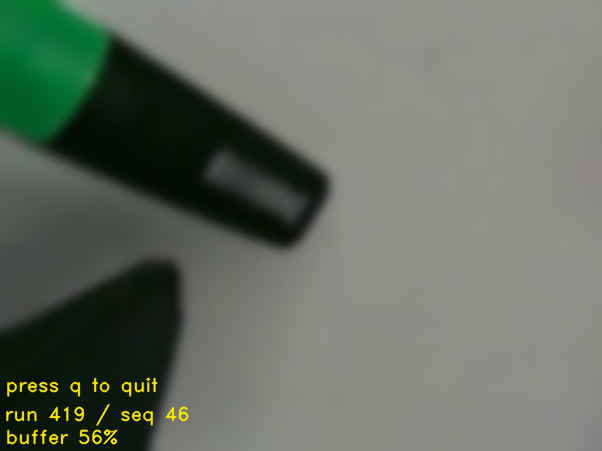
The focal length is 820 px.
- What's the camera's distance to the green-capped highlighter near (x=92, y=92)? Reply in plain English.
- 0.168 m or so.
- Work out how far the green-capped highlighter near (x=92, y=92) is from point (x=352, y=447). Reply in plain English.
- About 0.163 m, straight-line.
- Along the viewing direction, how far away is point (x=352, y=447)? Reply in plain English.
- I'd estimate 0.281 m.
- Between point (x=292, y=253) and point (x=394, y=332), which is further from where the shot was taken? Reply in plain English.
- Point (x=394, y=332) is more distant.
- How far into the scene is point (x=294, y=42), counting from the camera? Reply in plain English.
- I'd estimate 0.205 m.
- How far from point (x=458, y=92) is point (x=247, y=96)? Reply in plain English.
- Estimated: 0.071 m.
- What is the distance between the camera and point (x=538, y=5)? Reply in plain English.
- Roughly 0.245 m from the viewpoint.
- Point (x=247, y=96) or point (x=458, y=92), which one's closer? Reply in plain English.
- That's point (x=247, y=96).
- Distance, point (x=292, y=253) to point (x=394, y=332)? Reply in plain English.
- Around 0.056 m, point to point.
